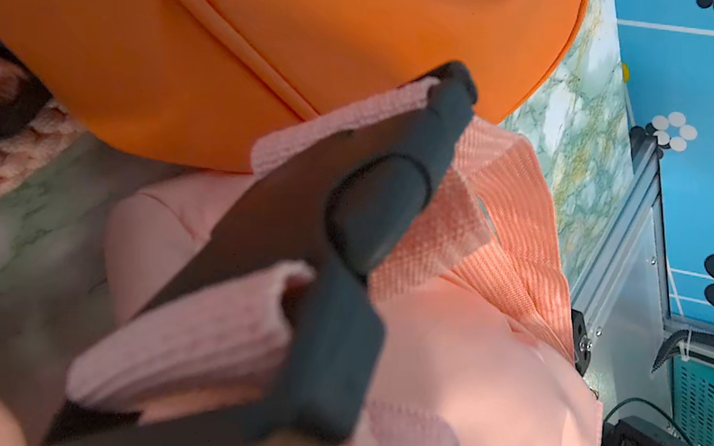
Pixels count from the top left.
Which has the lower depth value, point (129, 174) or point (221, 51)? point (221, 51)
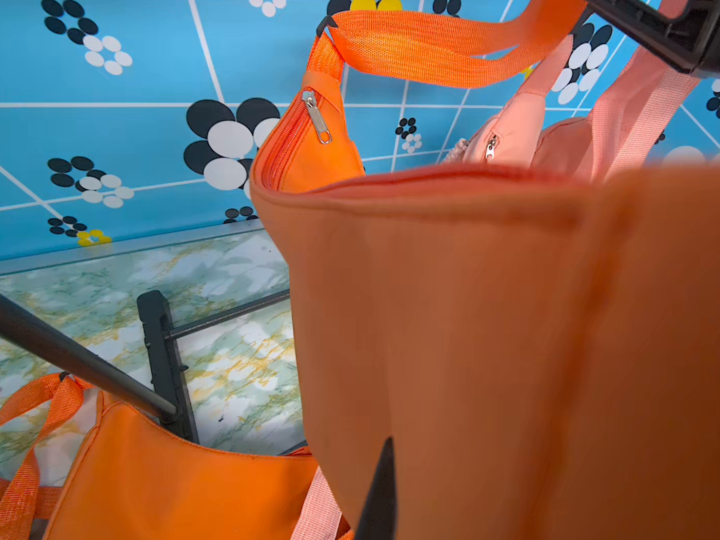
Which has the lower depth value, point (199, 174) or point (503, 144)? point (503, 144)
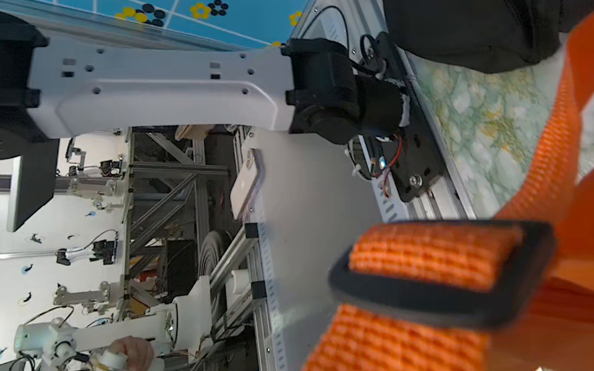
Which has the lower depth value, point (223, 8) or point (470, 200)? point (470, 200)
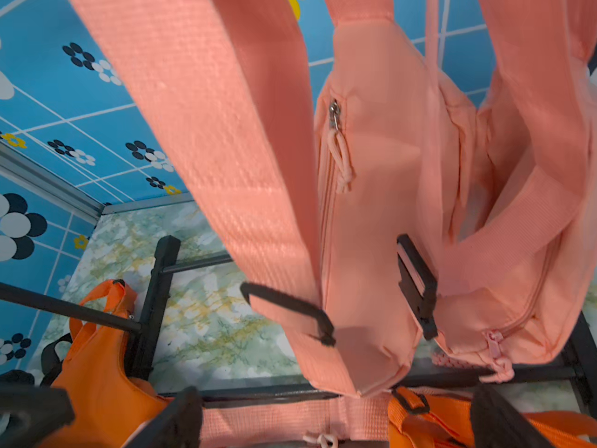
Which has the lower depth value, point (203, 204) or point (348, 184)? point (203, 204)
